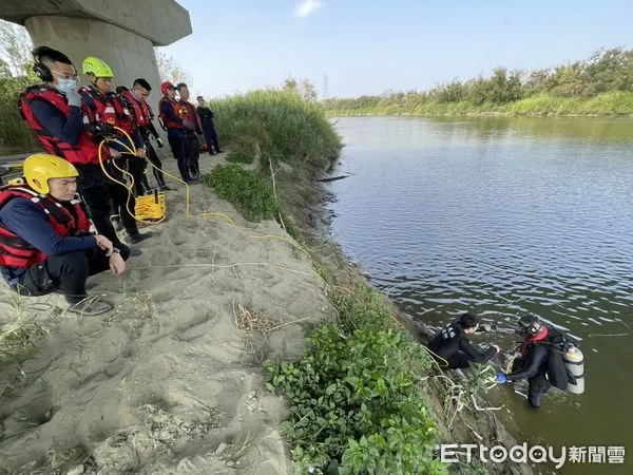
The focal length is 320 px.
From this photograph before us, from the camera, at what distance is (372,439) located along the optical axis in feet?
5.73

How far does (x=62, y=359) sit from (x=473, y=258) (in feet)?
26.3

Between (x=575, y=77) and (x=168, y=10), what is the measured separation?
51.8 m

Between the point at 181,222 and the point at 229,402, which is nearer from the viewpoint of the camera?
the point at 229,402

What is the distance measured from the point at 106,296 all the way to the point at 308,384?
85.8 inches

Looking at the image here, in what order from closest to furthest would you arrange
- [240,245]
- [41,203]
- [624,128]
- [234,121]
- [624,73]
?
[41,203], [240,245], [234,121], [624,128], [624,73]

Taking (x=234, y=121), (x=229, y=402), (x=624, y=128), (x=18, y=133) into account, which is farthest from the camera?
(x=624, y=128)

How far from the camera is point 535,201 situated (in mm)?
11250

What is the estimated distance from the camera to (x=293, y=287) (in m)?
3.75

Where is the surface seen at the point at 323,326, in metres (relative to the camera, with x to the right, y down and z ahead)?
(0.06, 0.80, 2.85)

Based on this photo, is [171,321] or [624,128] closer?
[171,321]

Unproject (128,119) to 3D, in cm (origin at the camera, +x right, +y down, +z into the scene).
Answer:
(-265, -165, 448)

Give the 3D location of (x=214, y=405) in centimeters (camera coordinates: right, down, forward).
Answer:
(-67, 111, 211)

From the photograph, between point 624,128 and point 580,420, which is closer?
point 580,420

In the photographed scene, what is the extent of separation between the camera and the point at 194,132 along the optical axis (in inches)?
277

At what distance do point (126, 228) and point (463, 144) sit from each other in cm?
2382

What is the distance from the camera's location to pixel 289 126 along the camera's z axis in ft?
45.6

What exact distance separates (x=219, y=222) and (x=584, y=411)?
5.81 metres

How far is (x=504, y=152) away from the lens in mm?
19203

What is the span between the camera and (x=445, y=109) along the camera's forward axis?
54562 millimetres

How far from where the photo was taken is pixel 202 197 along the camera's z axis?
19.2ft

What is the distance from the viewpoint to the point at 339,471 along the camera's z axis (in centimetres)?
171

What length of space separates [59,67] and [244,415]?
141 inches
